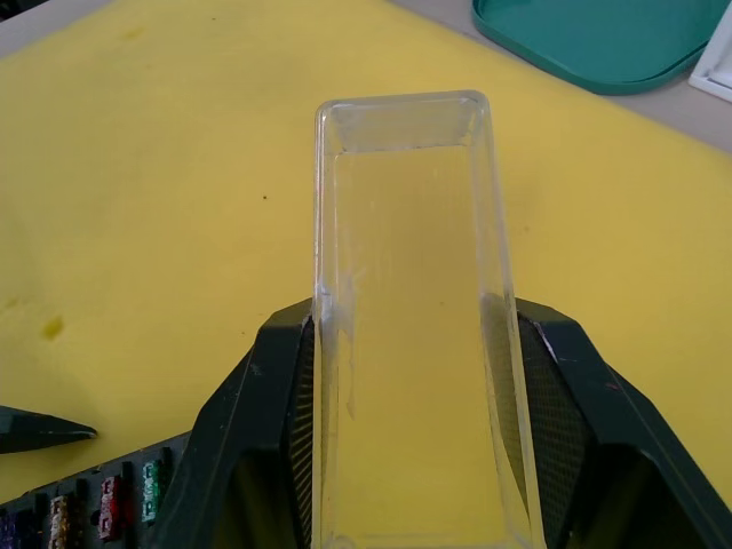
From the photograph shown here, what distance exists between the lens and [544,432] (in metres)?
0.070

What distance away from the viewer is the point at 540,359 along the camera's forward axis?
2.86 inches

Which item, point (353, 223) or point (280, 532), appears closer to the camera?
point (280, 532)

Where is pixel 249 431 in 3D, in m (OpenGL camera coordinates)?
(-0.016, -0.021, -0.060)

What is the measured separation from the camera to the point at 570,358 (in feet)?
0.226

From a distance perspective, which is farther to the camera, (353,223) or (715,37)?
(715,37)

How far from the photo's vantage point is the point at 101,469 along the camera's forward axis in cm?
16.1

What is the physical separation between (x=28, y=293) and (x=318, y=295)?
9.22 inches

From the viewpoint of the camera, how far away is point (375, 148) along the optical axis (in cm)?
10.1

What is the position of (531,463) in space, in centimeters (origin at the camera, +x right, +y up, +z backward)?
(2.8, -3.2, -7.5)

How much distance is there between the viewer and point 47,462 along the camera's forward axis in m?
0.192

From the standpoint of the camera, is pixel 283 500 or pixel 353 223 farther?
pixel 353 223

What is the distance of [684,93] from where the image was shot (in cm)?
28.9

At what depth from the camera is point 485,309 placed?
0.096 metres

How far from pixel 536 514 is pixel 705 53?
13.03 inches

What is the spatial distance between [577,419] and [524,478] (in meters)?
0.022

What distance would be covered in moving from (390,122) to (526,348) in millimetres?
60
